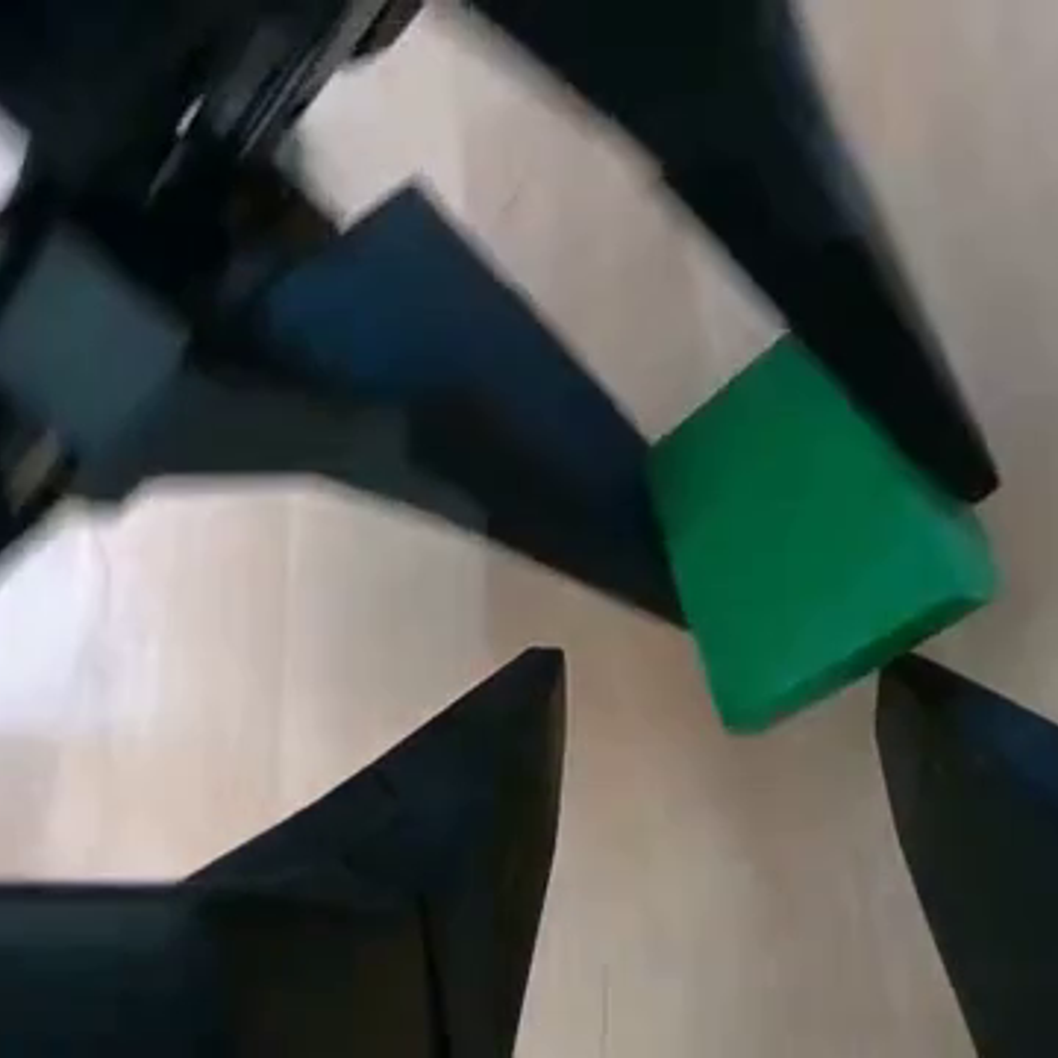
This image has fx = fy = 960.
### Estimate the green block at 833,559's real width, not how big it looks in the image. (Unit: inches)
Approximately 1.1 inches.

